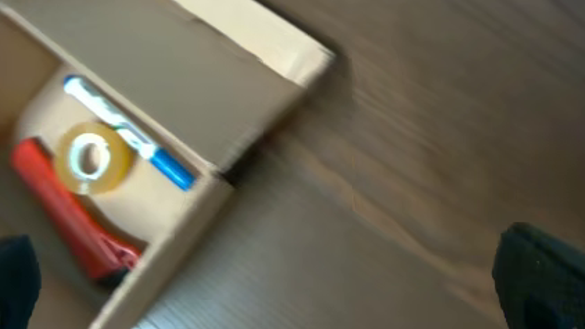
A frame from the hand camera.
Lateral shift needed to align the end effector with the blue pen?
Answer: Something like 5.9 in to the left.
